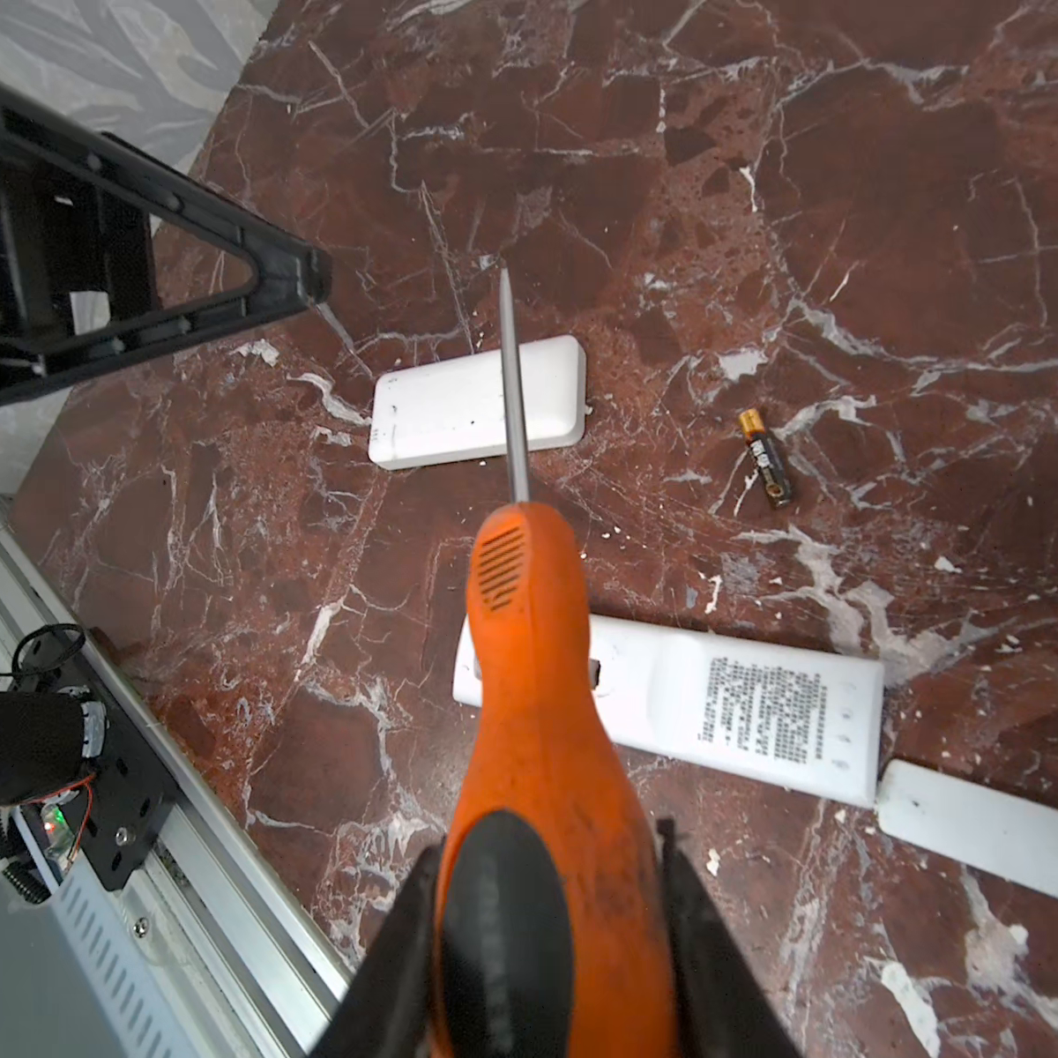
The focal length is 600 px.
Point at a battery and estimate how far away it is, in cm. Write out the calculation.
Pixel: (775, 482)
Edges: (748, 409), (784, 505)
Span in pixels = √((784 - 748)² + (505 - 409)²) = 103 px
True span ≈ 4.4 cm
Depth = focal length × true span / span in pixels = 600 × 4.4 / 103 = 25.6 cm
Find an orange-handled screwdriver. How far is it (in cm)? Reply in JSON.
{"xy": [552, 957], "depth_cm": 6.5}
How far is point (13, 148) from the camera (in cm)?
12.7
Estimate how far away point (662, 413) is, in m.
0.29
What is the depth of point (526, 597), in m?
0.10
